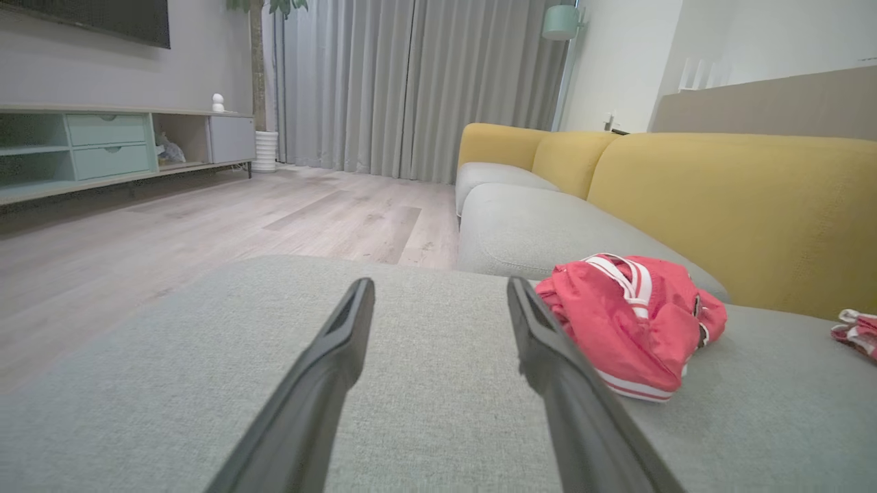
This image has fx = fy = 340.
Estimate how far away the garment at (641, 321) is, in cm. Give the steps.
True span ≈ 12.0 cm
Endpoints: (578, 261), (685, 364)
Span in pixels = √((685 − 578)² + (364 − 261)²) = 149 px
Depth = focal length × true span / span in pixels = 340 × 12.0 / 149 = 27.4 cm
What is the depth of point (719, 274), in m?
0.791
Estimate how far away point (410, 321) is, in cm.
34.0
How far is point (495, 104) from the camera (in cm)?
344.4
